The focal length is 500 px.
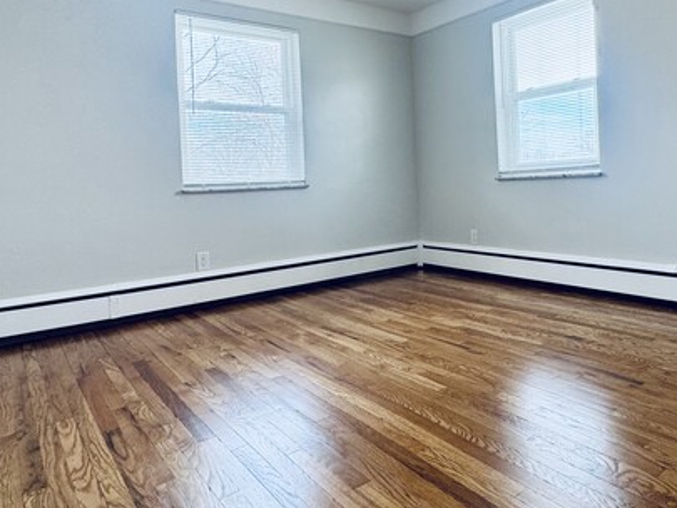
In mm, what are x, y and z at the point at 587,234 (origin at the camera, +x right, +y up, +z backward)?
(1873, 146, -3443)

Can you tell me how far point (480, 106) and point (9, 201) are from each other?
11.3 ft

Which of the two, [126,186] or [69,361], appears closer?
[69,361]

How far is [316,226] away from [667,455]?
3.49m

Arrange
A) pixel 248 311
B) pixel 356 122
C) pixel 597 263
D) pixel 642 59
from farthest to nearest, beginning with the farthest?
pixel 356 122
pixel 248 311
pixel 597 263
pixel 642 59

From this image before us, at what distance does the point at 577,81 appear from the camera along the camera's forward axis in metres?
3.35

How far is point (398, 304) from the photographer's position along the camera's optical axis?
379cm

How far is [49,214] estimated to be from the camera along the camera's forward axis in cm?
367

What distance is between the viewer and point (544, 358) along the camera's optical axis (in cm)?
240

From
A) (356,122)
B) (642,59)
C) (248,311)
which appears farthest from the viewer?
(356,122)

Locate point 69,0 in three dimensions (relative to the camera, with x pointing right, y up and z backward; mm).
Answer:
(-1714, 1709, -3544)

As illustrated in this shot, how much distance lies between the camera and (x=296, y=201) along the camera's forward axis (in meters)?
4.51

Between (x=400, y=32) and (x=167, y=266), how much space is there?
10.1 ft

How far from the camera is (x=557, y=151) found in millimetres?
3617

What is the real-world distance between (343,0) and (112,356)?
342 centimetres

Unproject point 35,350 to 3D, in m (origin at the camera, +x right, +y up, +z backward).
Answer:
(-1.69, -0.51, -3.50)

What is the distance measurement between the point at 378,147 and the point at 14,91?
2773 millimetres

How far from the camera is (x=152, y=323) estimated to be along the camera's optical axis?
390 cm

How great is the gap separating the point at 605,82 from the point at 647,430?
2.49 metres

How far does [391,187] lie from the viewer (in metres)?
5.03

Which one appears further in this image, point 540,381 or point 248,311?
point 248,311

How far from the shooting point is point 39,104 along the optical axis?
356 cm

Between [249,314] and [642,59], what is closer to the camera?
[642,59]
